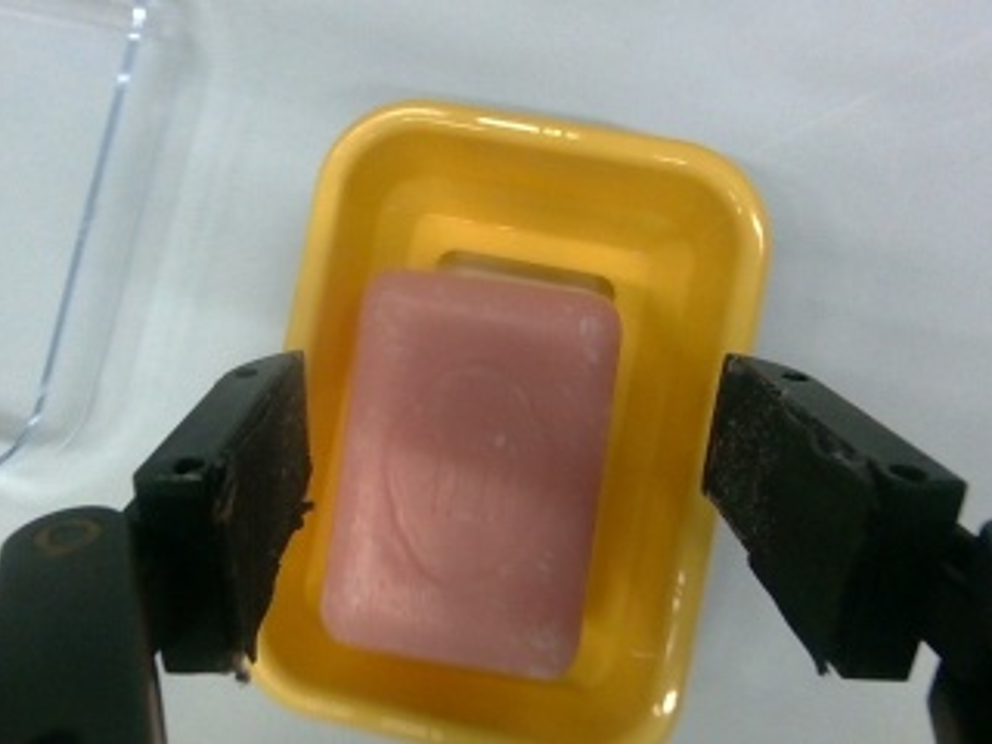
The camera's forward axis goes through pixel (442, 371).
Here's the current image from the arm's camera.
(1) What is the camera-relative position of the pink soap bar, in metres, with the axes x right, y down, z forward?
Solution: (0.008, -0.004, 0.131)
